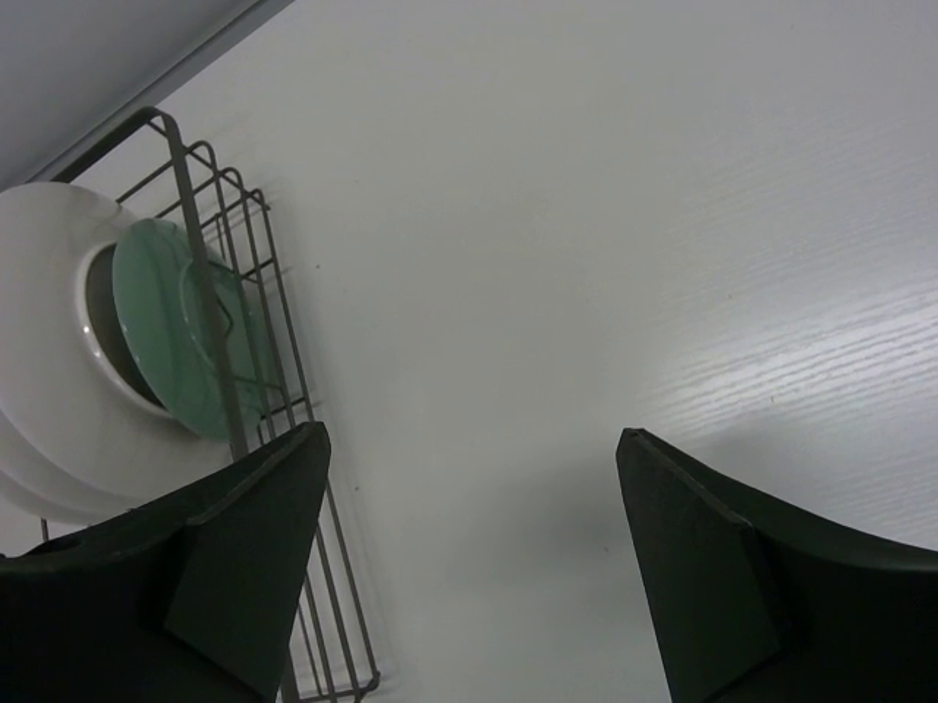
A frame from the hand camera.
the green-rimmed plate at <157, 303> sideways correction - left 7.1 inches
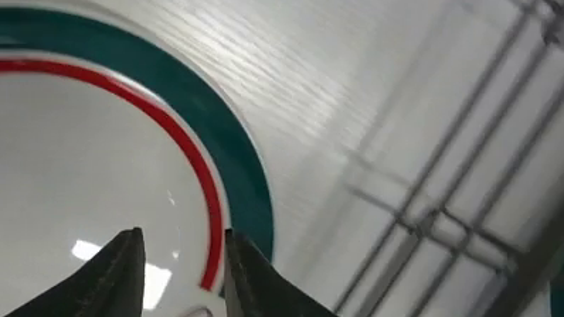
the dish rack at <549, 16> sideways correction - right 6.4 inches
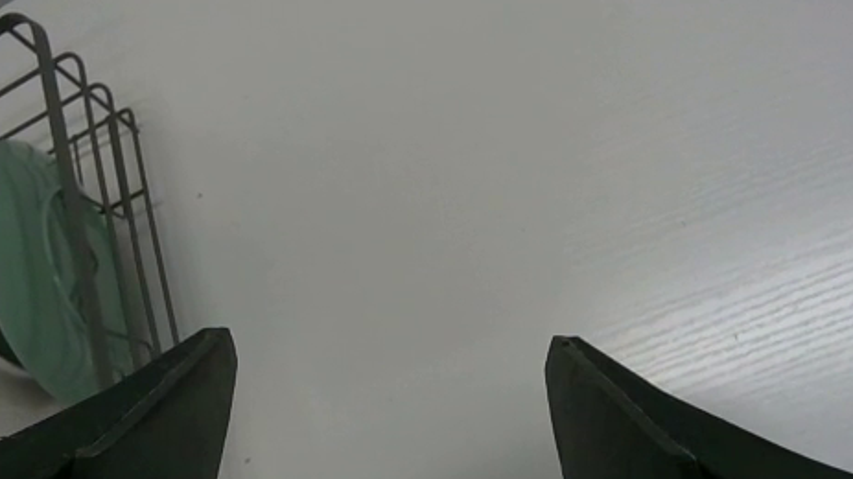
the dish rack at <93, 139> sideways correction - left 7.7 inches
